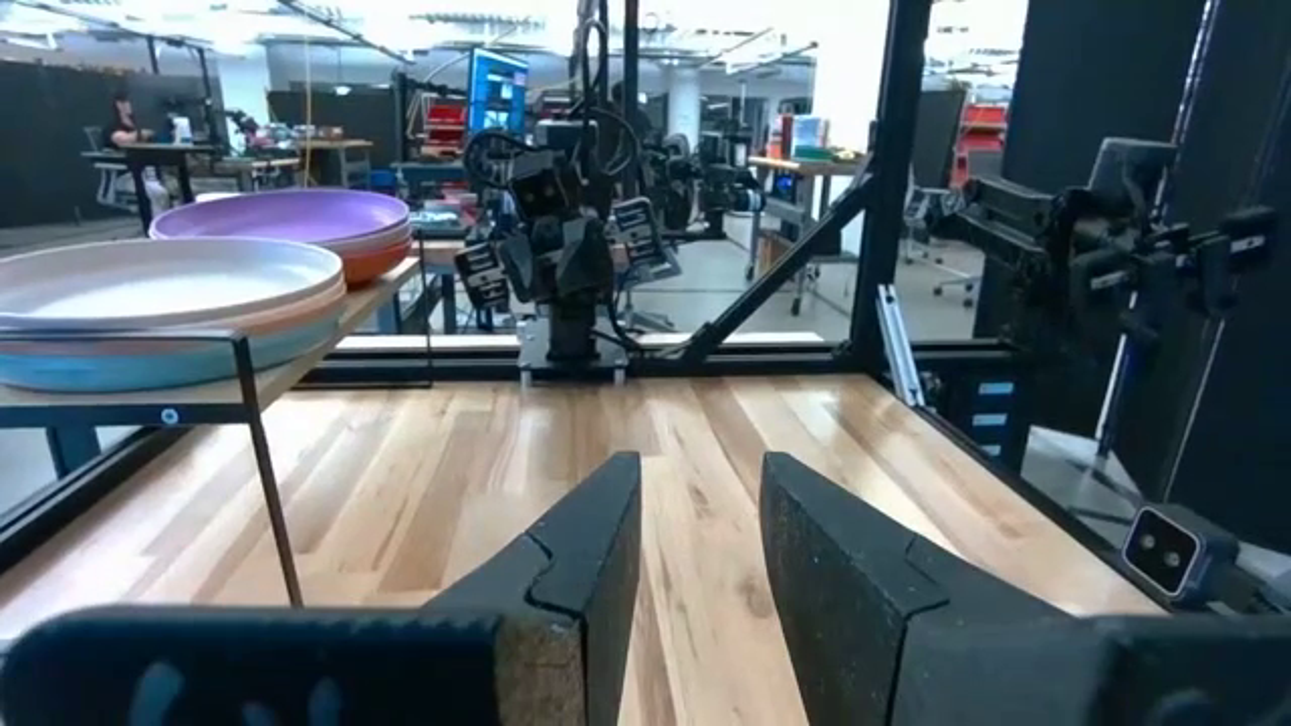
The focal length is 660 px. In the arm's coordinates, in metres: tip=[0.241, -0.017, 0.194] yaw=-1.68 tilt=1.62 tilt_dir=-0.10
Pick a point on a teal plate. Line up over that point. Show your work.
Teal plate: at (122, 364)
Going straight down, the gripper lands: below the image
Gap right in the image ~ -0.257 m
Gap up in the image ~ 0.186 m
Image right, in the arm's axes = (cos(yaw), sin(yaw)) = (cos(-1.68), sin(-1.68)) = (-0.109, -0.994)
Image up, in the arm's axes = (-sin(yaw), cos(yaw)) = (0.994, -0.109)
Move = gap right * image right + gap up * image up = -0.257 * (-0.109, -0.994) + 0.186 * (0.994, -0.109) = (0.213, 0.235) m
New position = tip + move = (0.241, -0.017) + (0.213, 0.235) = (0.454, 0.218) m
Distance to move = sqrt(0.213**2 + 0.235**2) = 0.317 m
Lined up already (within 0.02 m)? 0.317 >= 0.02, so no
